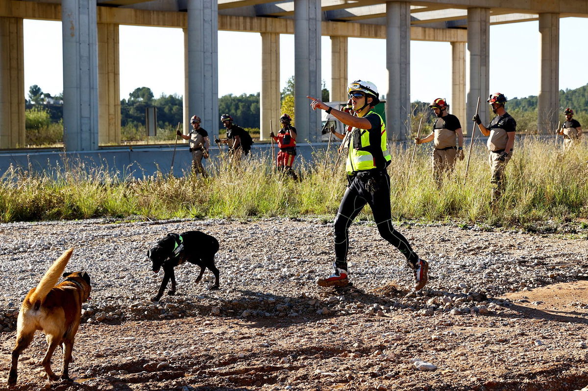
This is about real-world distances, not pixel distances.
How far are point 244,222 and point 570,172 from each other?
20.1 feet

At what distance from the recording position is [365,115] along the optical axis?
6801 mm

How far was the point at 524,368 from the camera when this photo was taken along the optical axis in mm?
4859

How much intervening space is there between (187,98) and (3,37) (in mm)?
9238

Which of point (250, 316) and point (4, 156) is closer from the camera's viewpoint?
point (250, 316)

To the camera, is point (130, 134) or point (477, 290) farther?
point (130, 134)

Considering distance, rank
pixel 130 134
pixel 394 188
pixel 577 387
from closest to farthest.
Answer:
pixel 577 387
pixel 394 188
pixel 130 134

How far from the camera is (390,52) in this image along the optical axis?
115ft

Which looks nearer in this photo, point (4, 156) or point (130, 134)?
point (4, 156)

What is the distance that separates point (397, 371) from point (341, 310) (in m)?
1.64

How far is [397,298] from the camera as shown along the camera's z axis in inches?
267

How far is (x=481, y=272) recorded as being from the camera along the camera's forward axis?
7617 millimetres

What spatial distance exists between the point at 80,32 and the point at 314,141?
10.5 metres

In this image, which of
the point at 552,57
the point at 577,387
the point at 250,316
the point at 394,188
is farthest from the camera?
the point at 552,57

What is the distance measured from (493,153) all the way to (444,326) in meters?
6.53

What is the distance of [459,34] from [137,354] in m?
47.7

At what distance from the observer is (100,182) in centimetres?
1554

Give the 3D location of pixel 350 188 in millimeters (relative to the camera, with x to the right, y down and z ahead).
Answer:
(504, -62, 6848)

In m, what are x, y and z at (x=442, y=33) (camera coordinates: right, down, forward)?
(9.71, -10.62, 49.75)

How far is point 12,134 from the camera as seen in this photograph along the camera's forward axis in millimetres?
35531

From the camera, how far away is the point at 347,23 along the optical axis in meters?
44.4

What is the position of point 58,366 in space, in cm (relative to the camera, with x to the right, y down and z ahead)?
(-155, 113, 502)

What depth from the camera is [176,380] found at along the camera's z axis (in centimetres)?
474
